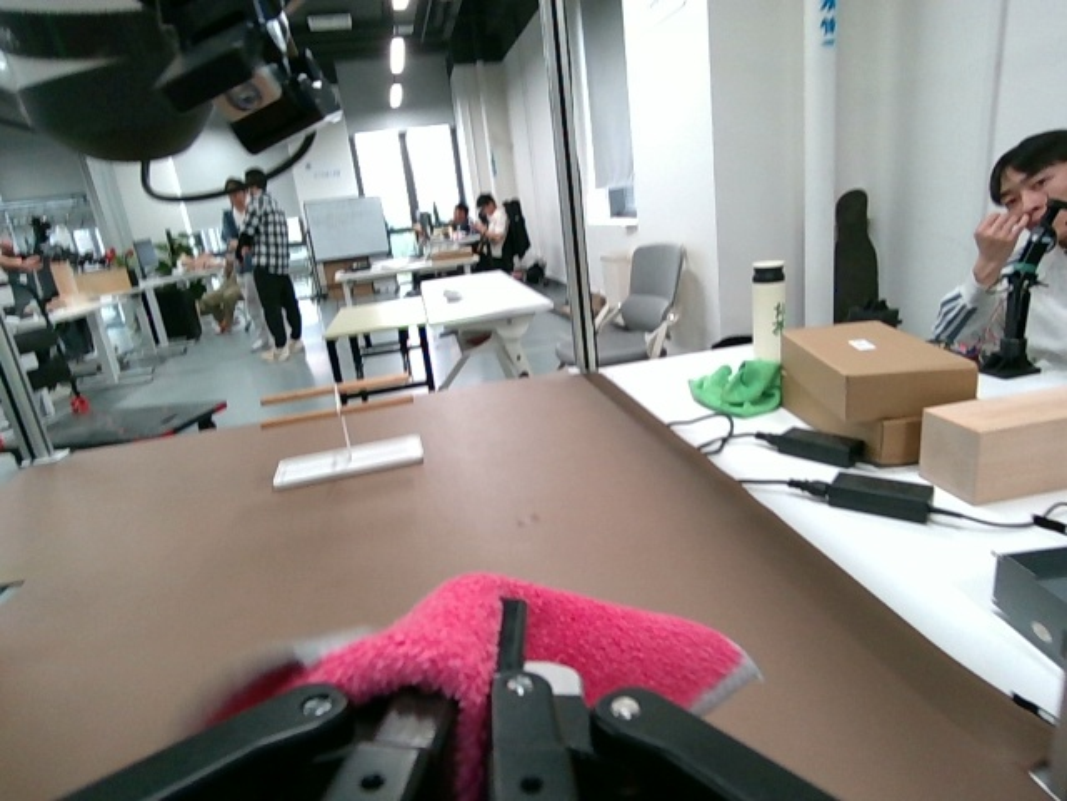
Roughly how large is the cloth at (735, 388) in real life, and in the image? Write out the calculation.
True size ≈ 15.6 cm
Edges: (691, 392), (779, 386)
Apparent size = √((779 - 691)² + (392 - 386)²) = 88 px
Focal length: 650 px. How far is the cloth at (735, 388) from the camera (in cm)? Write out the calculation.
Distance = focal length × true size / apparent size = 650 × 15.6 / 88 = 115.2 cm
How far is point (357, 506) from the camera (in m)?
0.91
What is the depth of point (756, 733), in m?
0.47
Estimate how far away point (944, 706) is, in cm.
46.6
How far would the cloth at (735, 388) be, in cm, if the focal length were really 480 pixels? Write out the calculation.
Distance = focal length × true size / apparent size = 480 × 15.6 / 88 = 85.1 cm
